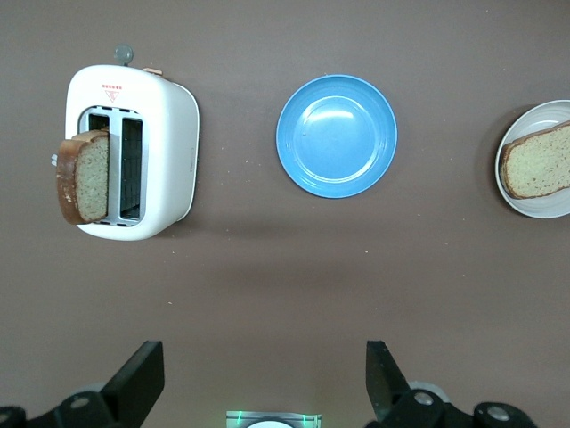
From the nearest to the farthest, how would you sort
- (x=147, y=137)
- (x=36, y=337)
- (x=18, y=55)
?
1. (x=147, y=137)
2. (x=18, y=55)
3. (x=36, y=337)

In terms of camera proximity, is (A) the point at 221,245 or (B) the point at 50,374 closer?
(A) the point at 221,245

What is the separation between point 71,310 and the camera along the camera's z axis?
65.3 centimetres

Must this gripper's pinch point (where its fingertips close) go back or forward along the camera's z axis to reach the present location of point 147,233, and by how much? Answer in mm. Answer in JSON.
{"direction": "forward", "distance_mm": 293}

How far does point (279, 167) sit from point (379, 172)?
0.561ft

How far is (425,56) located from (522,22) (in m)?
0.16

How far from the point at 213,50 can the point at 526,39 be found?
1.677 feet

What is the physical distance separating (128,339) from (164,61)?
0.52 meters

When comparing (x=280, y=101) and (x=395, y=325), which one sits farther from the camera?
(x=395, y=325)

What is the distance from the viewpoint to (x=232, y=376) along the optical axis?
0.69 meters

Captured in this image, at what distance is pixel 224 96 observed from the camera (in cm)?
57.2

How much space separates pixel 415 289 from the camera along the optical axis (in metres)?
0.65

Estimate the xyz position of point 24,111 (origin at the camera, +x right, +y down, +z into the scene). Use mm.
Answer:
(-442, -179, 573)

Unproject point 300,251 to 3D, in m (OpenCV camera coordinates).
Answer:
(0.023, 0.062, 0.633)

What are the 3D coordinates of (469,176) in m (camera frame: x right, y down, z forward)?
(0.321, -0.072, 0.606)

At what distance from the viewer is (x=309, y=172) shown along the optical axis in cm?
59.3

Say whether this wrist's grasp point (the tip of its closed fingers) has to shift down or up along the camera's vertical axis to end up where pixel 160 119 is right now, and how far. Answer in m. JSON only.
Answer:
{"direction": "up", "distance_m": 0.184}

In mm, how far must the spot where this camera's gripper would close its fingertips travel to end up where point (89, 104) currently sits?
399

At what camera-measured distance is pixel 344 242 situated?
0.63 metres

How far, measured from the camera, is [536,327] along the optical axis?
67.2 cm

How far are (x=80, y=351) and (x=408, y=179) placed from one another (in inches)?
27.79

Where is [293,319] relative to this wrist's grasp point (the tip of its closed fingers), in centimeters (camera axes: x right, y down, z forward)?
(2.1, 13.3, 49.8)

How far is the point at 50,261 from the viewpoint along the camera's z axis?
0.63m

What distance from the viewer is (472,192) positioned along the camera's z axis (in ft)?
2.01

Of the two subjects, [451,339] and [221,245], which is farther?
[451,339]

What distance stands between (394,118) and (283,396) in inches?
22.52

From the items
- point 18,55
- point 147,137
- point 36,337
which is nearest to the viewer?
point 147,137
